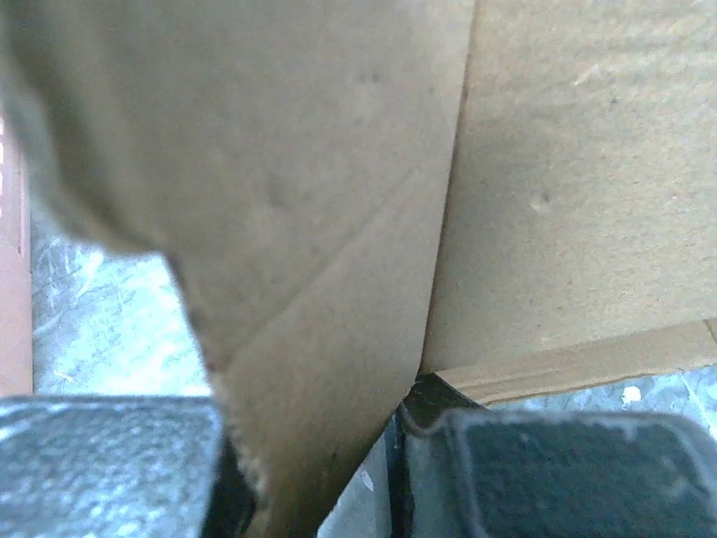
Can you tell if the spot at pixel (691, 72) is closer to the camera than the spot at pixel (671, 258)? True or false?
True.
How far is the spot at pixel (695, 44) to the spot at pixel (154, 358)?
Approx. 187mm.
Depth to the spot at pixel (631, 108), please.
Approx. 66mm.
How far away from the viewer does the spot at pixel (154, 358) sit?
Approx. 177mm.
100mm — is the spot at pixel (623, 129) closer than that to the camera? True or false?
True.
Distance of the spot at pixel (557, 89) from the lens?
Approx. 62mm.
